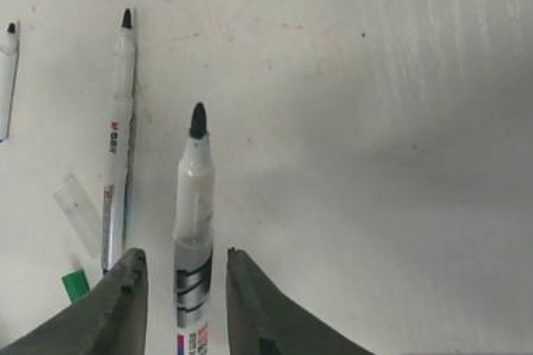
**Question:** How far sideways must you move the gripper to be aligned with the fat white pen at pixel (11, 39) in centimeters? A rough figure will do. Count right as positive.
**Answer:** -9

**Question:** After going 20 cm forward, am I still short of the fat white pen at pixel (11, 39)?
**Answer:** no

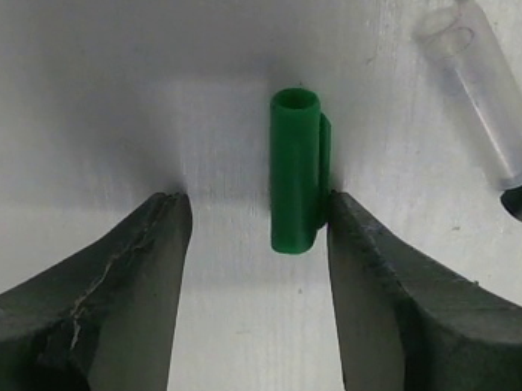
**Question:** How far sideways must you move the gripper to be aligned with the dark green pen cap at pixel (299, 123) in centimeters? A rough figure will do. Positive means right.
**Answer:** 1

